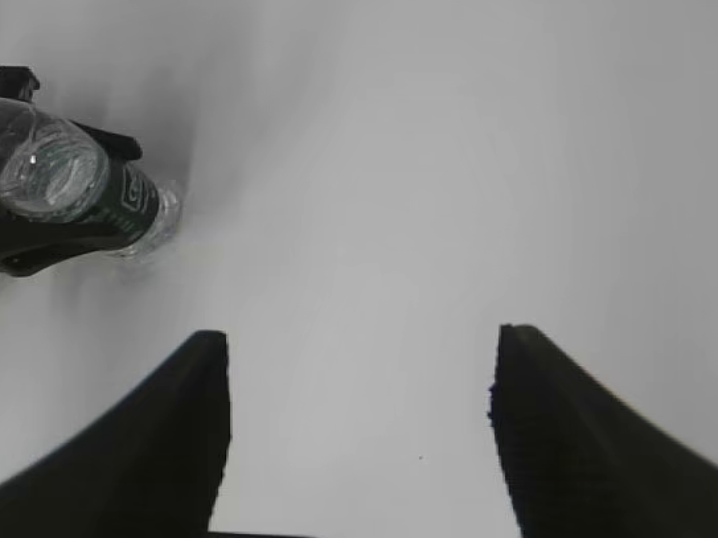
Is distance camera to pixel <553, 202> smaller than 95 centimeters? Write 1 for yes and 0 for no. 1
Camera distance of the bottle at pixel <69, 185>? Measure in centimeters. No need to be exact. Roughly 35 centimeters
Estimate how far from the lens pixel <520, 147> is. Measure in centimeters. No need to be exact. Roughly 40 centimeters
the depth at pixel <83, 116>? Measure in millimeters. Roughly 491 millimeters
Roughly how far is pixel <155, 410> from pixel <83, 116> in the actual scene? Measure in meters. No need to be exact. Roughly 0.46 meters
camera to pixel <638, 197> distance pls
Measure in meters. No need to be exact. Roughly 0.37 meters
